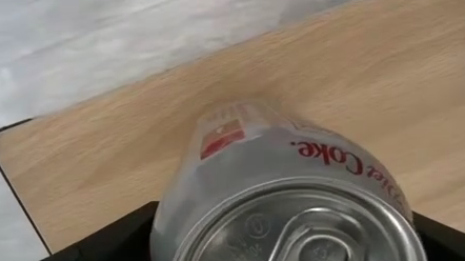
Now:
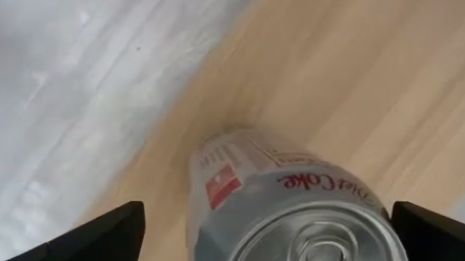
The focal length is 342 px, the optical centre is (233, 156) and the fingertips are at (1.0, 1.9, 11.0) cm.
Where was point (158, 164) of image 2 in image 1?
[170, 97]
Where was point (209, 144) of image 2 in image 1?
[225, 105]
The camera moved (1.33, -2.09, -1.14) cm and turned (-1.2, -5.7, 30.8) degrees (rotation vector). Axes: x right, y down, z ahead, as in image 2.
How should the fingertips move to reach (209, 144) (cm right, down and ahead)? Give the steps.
In image 1: (225, 105)
Lens distortion: small
Without the rotation = (225, 105) rotated by (1.2, 5.7, -30.8) degrees = (231, 100)
Disparity in y = 100 - 144 = -44 px
Pixels from centre = 100 - 156 = -56 px
Depth = (focal length × move down - pixels from centre × move ahead) / disparity = (342 × (-2.09) - (-56) × (-1.14)) / (-44) = (-714.78 - 63.84) / (-44) = -778.62 / (-44) = 17.7 cm
Right of the camera = (x - centre x) × depth / focal length = (209 - 233) × 17.7 / 342 = -1.2 cm
Down from the camera = (y - centre y) × depth / focal length = (144 - 156) × 17.7 / 342 = -0.6 cm
From the fingertips = (right, down, depth) - fingertips = (-1.2, -0.6, 17.7) - (1.0, 1.9, 11.0) = (-2.2, -2.5, 6.7) cm
Is that point where the fingertips would close? no
